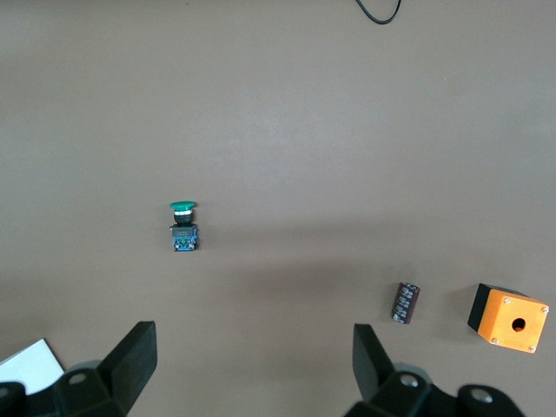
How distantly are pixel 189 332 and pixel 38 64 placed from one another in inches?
19.91

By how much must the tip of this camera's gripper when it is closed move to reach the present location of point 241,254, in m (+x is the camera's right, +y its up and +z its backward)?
(-0.055, -0.015, -0.402)

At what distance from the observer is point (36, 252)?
571mm

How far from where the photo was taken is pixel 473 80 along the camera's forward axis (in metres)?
0.529

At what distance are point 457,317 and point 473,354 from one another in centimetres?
7.3

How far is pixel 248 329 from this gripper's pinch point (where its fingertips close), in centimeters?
44.3

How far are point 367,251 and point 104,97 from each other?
1.639 ft

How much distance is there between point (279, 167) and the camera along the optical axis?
0.549 meters

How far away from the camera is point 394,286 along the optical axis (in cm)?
56.7

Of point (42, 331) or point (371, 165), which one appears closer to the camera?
point (371, 165)

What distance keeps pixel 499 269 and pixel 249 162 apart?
456 millimetres

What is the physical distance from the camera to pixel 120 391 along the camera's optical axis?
0.381ft

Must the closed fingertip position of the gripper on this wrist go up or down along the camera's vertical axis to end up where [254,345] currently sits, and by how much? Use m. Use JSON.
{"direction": "down", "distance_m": 0.175}

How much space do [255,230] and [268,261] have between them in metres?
0.057

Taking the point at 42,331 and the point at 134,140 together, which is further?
the point at 42,331

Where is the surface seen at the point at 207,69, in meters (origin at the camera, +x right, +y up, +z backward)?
(-0.116, 0.223, -0.534)

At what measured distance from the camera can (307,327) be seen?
577 millimetres

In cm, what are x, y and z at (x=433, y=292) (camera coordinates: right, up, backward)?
(25.9, -14.0, -56.7)

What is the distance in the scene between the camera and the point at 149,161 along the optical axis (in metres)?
0.552

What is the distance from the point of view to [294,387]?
588 millimetres

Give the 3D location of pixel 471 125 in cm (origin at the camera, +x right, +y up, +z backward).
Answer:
(30.7, 13.6, -53.6)

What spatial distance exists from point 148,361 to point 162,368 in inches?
20.41

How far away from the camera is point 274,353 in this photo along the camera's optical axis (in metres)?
0.582

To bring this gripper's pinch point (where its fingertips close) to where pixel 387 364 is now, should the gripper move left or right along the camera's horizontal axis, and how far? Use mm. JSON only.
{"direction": "right", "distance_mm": 48}
